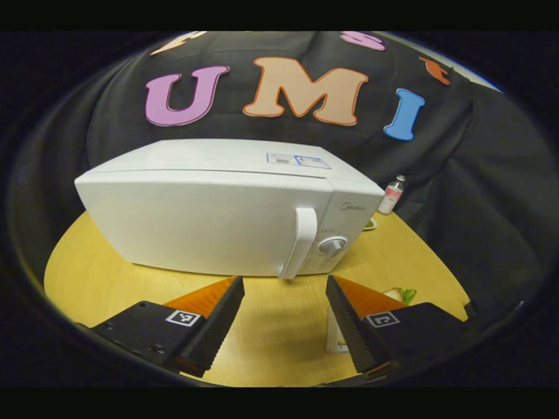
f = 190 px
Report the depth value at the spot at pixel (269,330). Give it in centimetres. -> 23cm
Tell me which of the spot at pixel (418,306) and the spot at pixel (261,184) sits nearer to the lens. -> The spot at pixel (418,306)
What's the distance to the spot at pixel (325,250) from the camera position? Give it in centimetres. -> 26cm
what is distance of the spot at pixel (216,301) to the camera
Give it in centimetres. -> 10cm
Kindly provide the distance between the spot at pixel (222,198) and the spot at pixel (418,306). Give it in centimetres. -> 20cm
